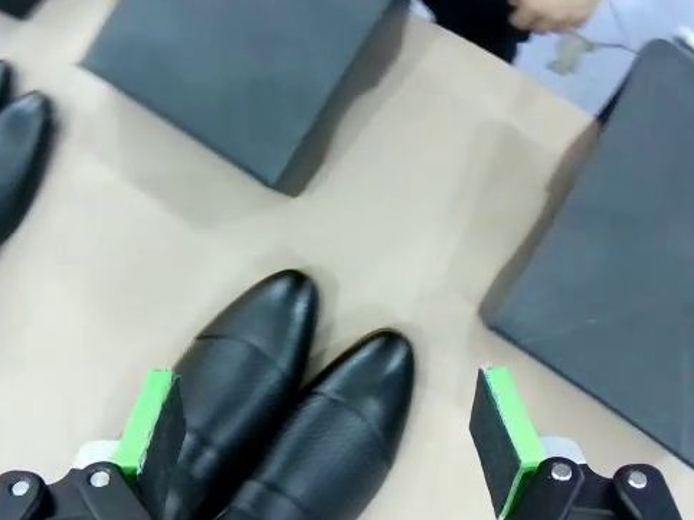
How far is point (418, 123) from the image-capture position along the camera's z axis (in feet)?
1.39

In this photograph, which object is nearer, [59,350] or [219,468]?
[219,468]

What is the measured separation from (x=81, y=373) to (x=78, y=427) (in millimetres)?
46

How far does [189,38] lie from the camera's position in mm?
362

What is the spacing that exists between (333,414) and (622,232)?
22.4 centimetres

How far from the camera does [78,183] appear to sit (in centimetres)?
42.3

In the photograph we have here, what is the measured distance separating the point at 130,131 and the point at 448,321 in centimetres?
31.7

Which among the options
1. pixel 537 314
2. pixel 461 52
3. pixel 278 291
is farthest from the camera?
pixel 461 52

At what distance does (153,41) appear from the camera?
1.206 ft

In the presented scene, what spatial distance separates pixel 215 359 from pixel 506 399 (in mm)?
260

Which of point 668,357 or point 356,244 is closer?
point 668,357

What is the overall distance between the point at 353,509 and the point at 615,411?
18.9cm

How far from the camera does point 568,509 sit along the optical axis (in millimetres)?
85

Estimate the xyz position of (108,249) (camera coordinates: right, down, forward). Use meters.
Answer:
(-0.201, -0.008, 0.410)

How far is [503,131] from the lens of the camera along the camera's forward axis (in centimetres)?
41.9

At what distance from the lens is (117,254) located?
409 millimetres

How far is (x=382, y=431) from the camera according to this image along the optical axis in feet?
1.11

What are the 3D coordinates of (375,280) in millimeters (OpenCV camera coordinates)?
(22, 15, 398)

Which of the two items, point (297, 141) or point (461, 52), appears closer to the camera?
point (297, 141)

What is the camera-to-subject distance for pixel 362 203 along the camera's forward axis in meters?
0.41

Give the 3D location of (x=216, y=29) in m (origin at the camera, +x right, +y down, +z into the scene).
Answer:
(-0.096, -0.173, 0.358)

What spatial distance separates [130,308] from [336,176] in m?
0.20

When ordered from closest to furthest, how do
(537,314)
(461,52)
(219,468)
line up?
(219,468), (537,314), (461,52)
